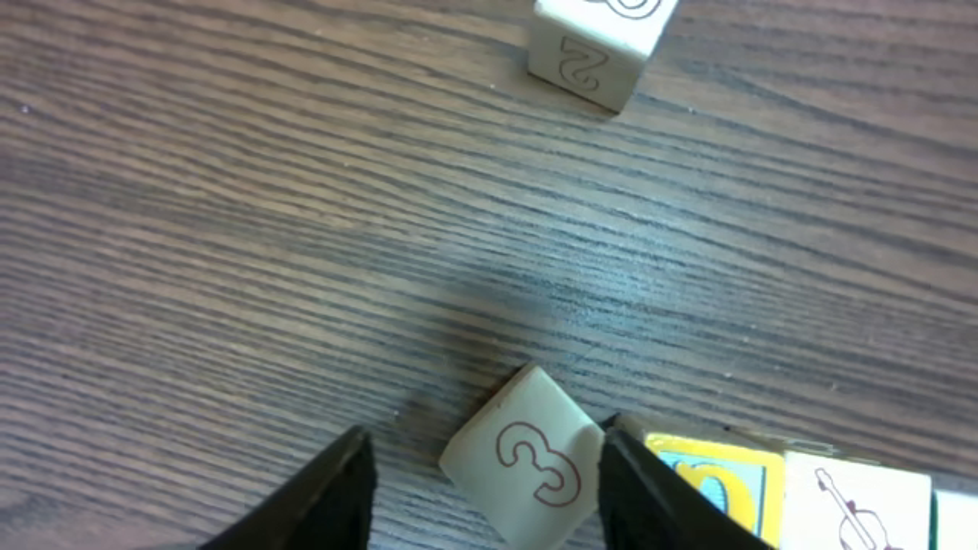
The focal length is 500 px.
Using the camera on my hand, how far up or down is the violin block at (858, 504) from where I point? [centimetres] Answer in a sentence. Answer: You need 1.4 cm down.
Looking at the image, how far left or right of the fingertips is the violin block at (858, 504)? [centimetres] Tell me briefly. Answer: Something like 7.6 cm right.
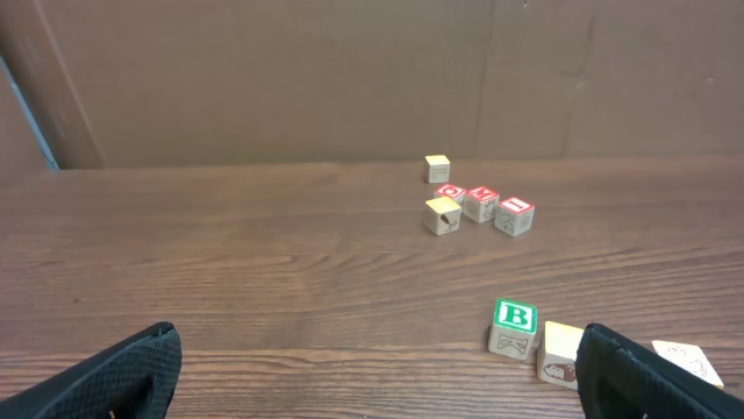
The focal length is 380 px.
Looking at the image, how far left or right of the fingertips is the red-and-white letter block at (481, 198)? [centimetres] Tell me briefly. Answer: Something like 12.4 cm right.
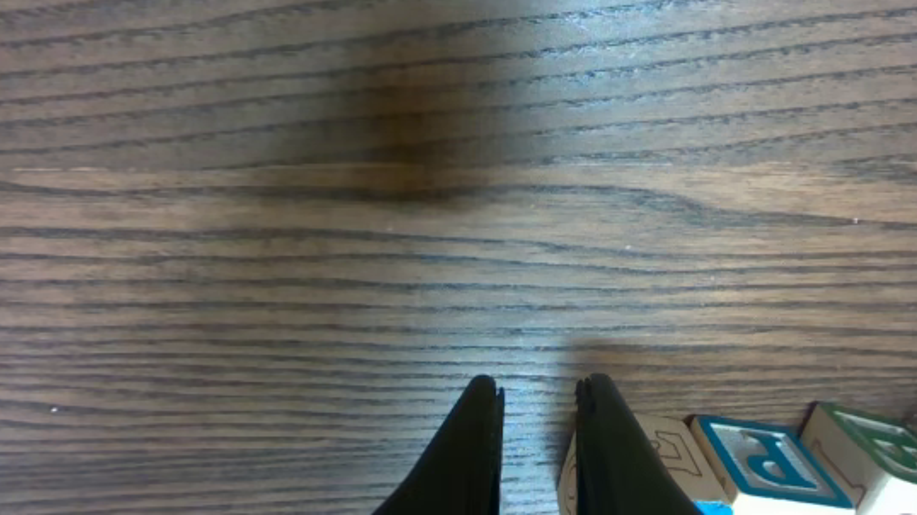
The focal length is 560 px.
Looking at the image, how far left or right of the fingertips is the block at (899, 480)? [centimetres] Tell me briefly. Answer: Something like 8.5 cm right.
